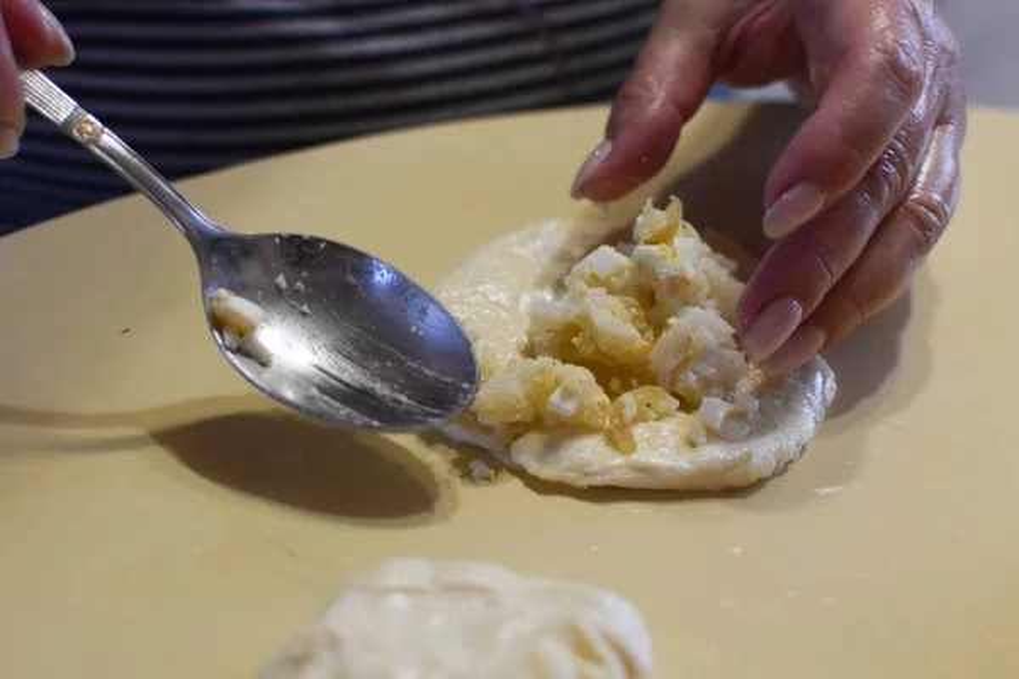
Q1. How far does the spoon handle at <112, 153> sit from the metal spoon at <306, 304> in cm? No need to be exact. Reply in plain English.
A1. About 5 cm, straight-line.

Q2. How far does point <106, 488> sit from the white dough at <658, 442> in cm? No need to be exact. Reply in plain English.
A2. About 11 cm, straight-line.

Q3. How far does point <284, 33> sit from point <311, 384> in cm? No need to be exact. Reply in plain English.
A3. About 14 cm, straight-line.

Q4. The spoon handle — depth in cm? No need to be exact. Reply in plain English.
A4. Somewhere near 30 cm.

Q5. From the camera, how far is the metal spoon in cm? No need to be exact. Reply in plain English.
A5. The depth is 30 cm.

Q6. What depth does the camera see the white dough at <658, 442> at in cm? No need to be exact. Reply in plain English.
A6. Depth: 29 cm.

